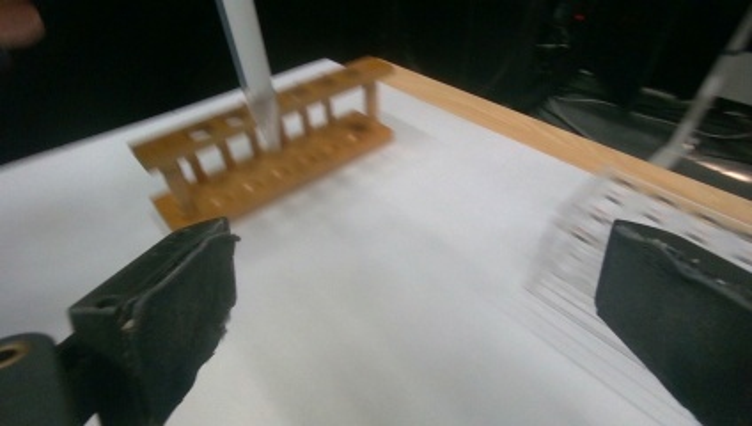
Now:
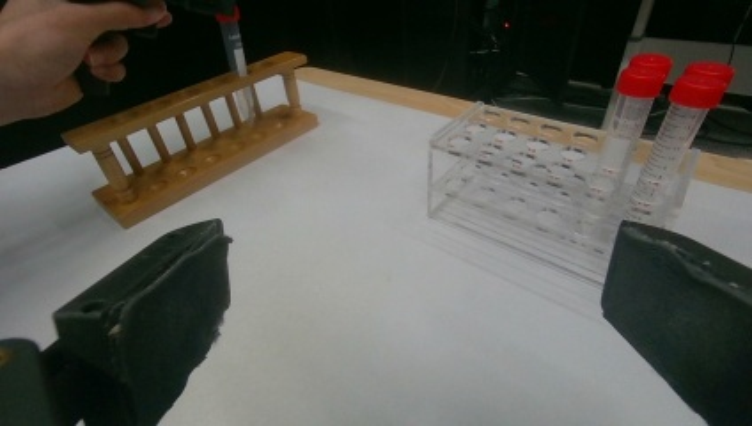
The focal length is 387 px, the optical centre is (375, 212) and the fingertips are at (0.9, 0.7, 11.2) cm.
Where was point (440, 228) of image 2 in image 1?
[540, 307]
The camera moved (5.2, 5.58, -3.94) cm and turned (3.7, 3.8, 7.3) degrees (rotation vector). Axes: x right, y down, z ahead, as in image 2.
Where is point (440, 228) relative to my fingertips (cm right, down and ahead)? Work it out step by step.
Match in image 1: (540, 307)
Lens distortion: small
With the camera's turn undone = (540, 307) rotated by (-3.7, -3.8, -7.3) degrees = (525, 311)
Parallax in x = 525 - 440 = 85 px
Pixels from centre = 525 - 375 = 150 px
Depth = (focal length × move right - pixels from centre × move ahead) / parallax = (387 × 5.2 - 150 × (-3.94)) / 85 = (2012.4 - (-591)) / 85 = 2603.4 / 85 = 30.6 cm
Right of the camera = (x - centre x) × depth / focal length = (440 - 375) × 30.6 / 387 = 5.1 cm
Down from the camera = (y - centre y) × depth / focal length = (228 - 212) × 30.6 / 387 = 1.3 cm
Offset = (right, down, depth) - fingertips = (5.1, 1.3, 30.6) - (0.9, 0.7, 11.2) = (4.2, 0.6, 19.4) cm
Between the fingers? no
